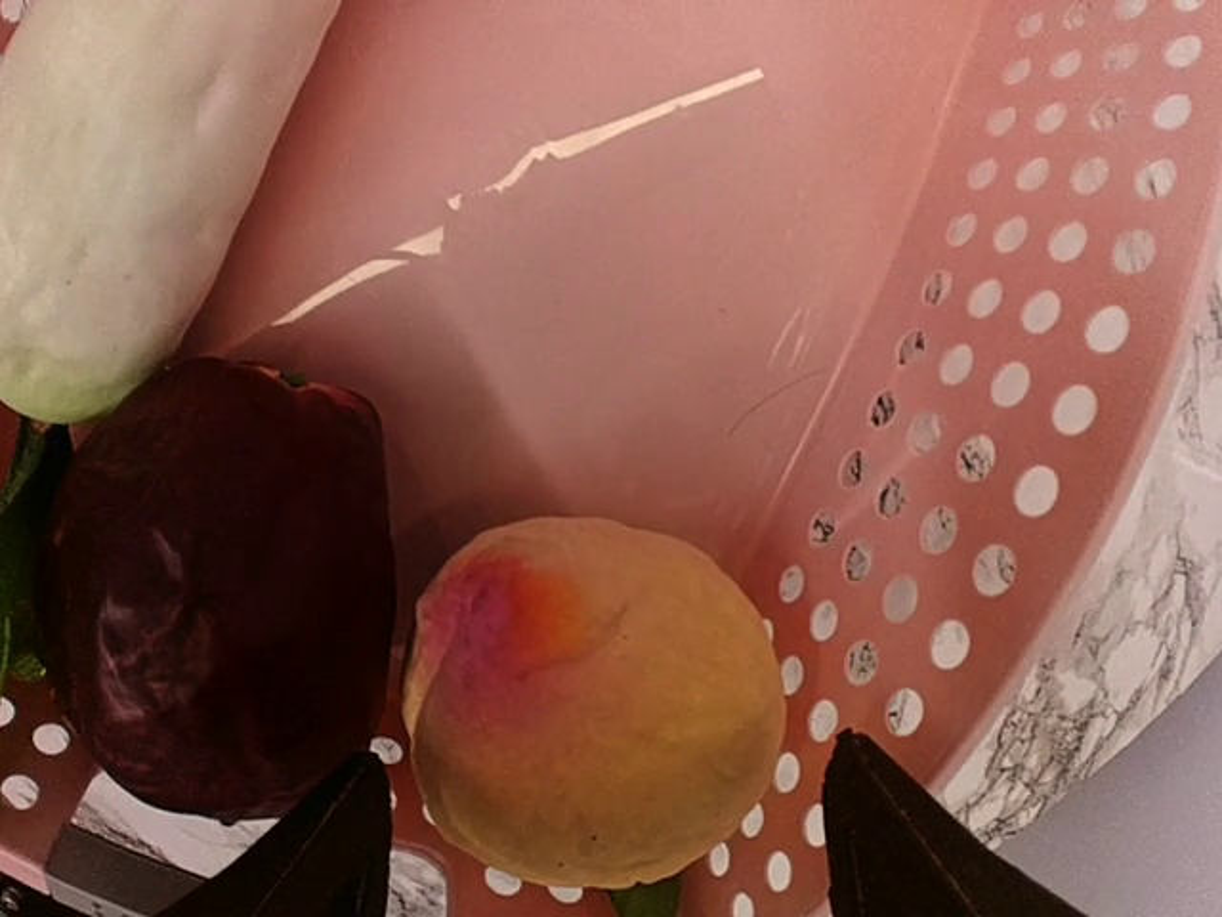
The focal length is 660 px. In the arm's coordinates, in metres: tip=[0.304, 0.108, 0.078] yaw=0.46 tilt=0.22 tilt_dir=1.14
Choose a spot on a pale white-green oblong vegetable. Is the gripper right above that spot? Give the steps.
Pale white-green oblong vegetable: pixel (142, 106)
Spot straight below the gripper: (603, 786)
Error right in the picture ~ -0.064 m
Error up in the picture ~ 0.105 m
Picture right, in the arm's axes = (cos(yaw), sin(yaw)) = (cos(0.46), sin(0.46)) = (0.896, 0.444)
Picture up, in the arm's axes = (-sin(yaw), cos(yaw)) = (-0.444, 0.896)
Move = error right * picture right + error up * picture up = -0.064 * (0.896, 0.444) + 0.105 * (-0.444, 0.896) = (-0.104, 0.066) m
Target = tip + move = (0.304, 0.108) + (-0.104, 0.066) = (0.200, 0.174) m
Length of the move = sqrt((-0.104)**2 + 0.066**2) = 0.123 m
Lined up (within 0.02 m)? 0.123 >= 0.02, so no
